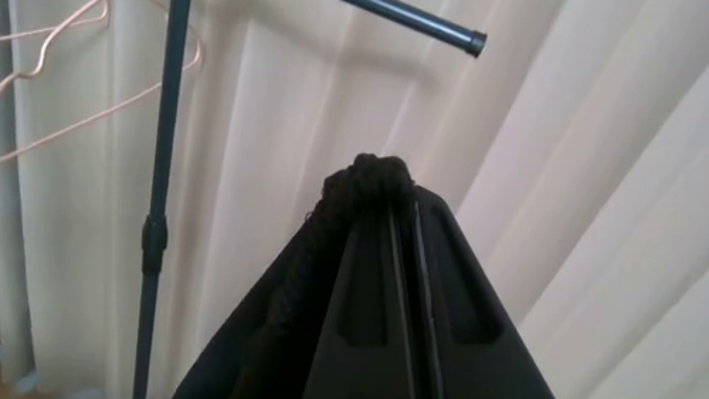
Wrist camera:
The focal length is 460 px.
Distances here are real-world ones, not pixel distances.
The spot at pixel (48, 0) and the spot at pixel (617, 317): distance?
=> approximately 1012 millimetres
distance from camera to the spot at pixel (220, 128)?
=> approximately 741 millimetres
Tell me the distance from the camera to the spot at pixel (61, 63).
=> approximately 756 millimetres
